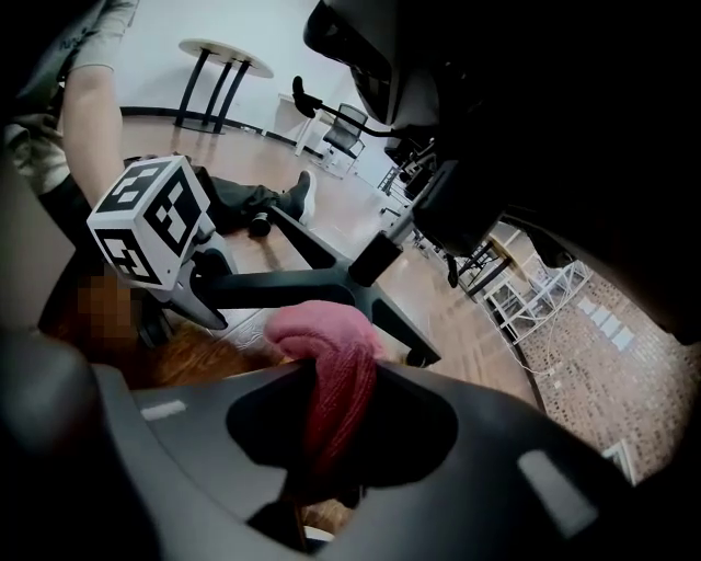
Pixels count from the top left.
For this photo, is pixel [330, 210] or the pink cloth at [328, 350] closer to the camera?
Measured from the camera, the closer of pixel [330, 210] and the pink cloth at [328, 350] is the pink cloth at [328, 350].
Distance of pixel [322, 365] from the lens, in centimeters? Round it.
The distance between the lens and pixel [322, 365] is 9 centimeters.
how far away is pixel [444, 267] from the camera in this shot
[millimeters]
In camera coordinates, pixel [444, 267] has a depth of 2167 millimeters.
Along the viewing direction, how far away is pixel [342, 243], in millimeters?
Relative to the camera, pixel [342, 243] sits at a depth of 764 millimeters.
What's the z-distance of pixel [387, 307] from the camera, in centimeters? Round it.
Along the camera's viewing axis, pixel [387, 307] is 29 centimeters out.
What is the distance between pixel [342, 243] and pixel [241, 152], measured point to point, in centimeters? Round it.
A straight line from pixel [342, 243] to pixel [241, 152] would be 116 centimeters long.
